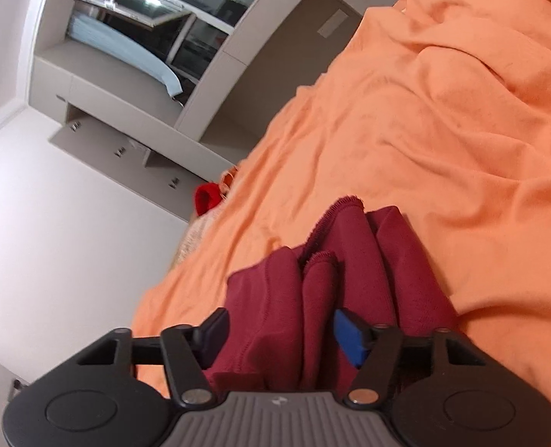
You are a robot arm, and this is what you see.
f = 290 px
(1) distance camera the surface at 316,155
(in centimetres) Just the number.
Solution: 32.1
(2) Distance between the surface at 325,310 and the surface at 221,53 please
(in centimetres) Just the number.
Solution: 171.9
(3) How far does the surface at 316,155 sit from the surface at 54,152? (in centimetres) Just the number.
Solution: 239.1
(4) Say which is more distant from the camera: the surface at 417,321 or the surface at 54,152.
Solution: surface at 54,152
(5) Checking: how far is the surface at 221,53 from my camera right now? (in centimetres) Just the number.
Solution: 143.6
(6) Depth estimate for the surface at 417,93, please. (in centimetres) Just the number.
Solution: 16.4
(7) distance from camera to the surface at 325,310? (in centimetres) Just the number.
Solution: 11.8
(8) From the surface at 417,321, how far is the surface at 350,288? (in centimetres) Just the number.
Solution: 3.5
